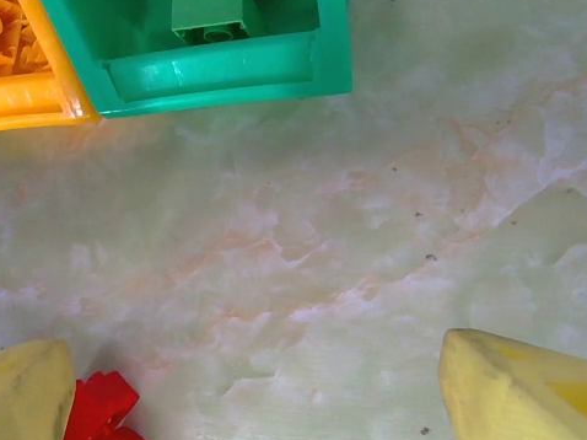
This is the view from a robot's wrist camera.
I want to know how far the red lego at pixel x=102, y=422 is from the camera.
21.2 cm
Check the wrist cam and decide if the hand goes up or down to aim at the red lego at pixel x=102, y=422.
down
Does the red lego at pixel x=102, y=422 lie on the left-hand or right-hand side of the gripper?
left
